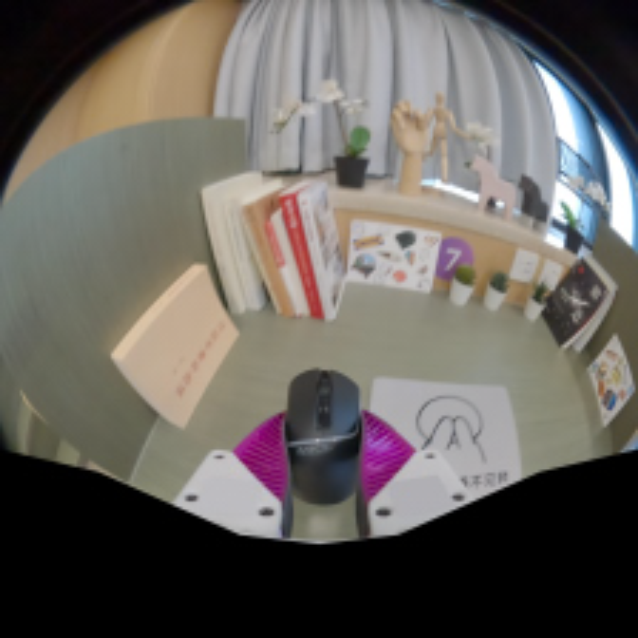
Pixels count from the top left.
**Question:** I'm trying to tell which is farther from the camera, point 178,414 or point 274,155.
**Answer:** point 274,155

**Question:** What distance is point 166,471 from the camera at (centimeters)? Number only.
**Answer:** 23.8

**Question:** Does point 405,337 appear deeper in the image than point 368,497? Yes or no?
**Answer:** yes

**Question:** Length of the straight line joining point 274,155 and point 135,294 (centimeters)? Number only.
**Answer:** 62.8

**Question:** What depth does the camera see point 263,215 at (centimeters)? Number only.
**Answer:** 37.3

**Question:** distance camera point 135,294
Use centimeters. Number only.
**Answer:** 25.0

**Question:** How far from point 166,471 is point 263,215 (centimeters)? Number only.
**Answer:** 41.5

